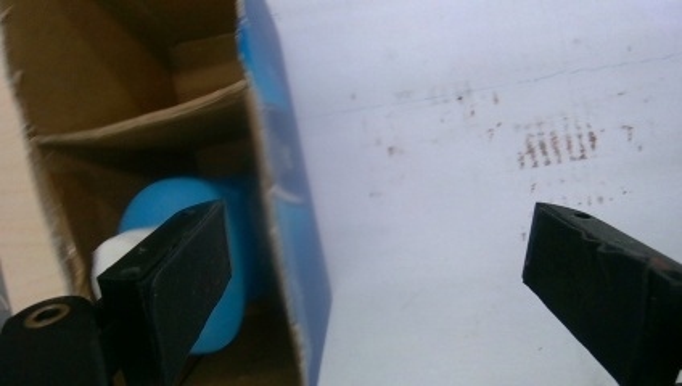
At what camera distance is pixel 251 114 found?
5.87 inches

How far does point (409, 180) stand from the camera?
314mm

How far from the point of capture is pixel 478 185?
12.34 inches

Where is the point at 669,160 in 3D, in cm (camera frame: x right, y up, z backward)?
(29.7, 3.0, -31.1)

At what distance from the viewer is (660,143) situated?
12.21 inches

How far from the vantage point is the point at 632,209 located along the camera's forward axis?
0.314 m

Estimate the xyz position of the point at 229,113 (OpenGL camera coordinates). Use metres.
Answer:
(-0.057, 0.041, -0.179)

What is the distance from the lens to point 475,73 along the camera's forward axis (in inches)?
12.09

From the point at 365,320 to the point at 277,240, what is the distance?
0.205 metres

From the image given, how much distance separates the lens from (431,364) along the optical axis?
12.77 inches

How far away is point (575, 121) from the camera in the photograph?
0.309m

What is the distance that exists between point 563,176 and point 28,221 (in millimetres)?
494

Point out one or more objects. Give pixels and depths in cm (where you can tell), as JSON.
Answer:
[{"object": "box", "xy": [277, 172], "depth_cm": 16.6}, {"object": "blue ball", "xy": [235, 279]}, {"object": "cardboard divider", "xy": [137, 124], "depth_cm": 15.0}, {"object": "white sheet", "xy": [449, 161], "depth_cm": 31.2}]

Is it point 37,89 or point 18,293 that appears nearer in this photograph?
point 37,89

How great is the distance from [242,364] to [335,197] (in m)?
0.153

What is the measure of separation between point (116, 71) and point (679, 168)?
45.9cm

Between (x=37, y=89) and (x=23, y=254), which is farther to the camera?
(x=23, y=254)

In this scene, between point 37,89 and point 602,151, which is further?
point 602,151
